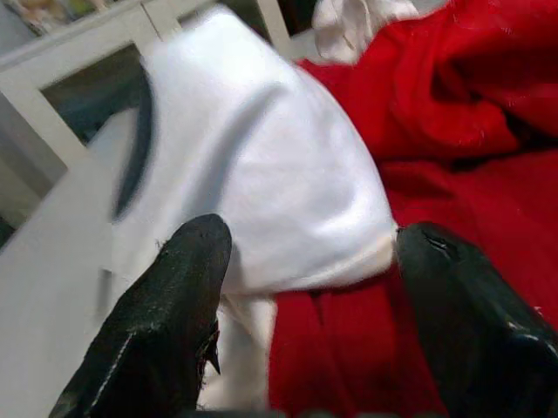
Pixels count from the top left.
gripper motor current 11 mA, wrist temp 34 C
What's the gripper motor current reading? 11 mA
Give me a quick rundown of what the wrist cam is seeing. Two black gripper fingers reach in from the bottom, with a piece of white fabric between and beyond them. Red fabric is bunched up on the right, on a pale surface. There are white-framed panels with dark panes in the background, and the image is a bit blurry.
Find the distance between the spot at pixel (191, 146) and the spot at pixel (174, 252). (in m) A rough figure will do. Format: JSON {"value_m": 0.04}
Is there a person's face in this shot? No, there's no face in view.
